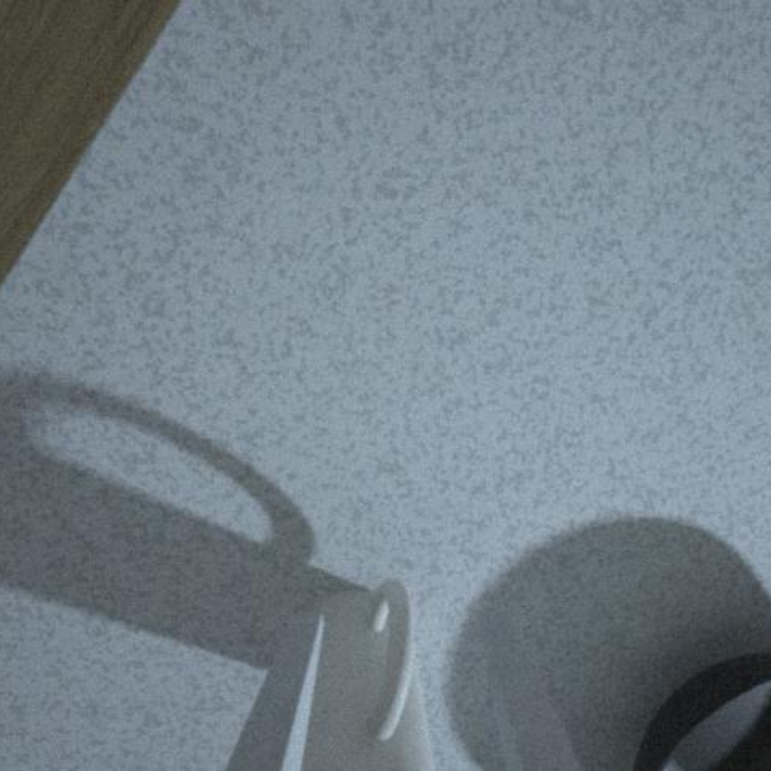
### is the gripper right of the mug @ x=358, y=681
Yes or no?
yes

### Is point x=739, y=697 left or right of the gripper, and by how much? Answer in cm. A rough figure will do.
right 16 centimeters

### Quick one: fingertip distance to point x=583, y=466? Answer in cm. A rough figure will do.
17 centimeters

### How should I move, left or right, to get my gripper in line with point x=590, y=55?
right

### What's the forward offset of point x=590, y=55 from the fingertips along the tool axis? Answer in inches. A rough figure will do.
6 inches

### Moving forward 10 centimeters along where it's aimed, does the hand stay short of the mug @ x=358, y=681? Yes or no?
no

